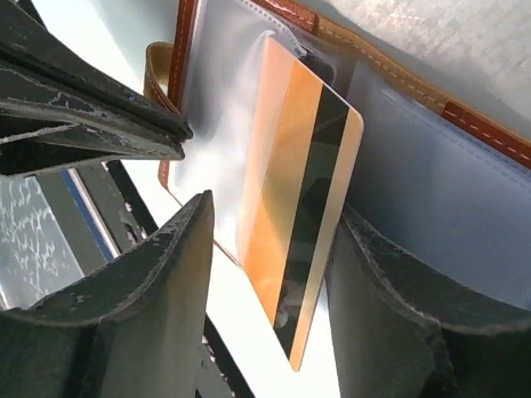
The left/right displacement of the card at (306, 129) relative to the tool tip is 0.4 inches to the right.
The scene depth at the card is 4.9 inches.
